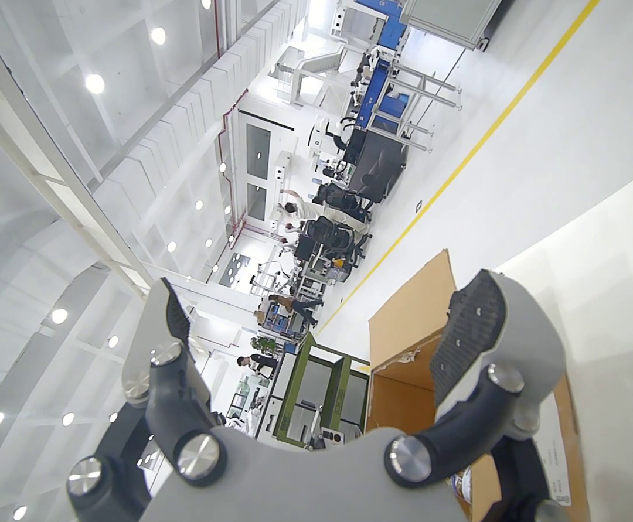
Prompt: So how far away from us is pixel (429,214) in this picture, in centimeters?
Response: 270.3 centimeters.

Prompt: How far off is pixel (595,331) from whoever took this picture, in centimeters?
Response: 33.4 centimeters.

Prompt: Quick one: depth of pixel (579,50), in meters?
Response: 1.293 meters.

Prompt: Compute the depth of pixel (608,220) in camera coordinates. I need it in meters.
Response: 0.353 meters.

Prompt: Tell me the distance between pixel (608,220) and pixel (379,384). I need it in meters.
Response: 0.485 meters.

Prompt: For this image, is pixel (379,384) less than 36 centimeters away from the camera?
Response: No.

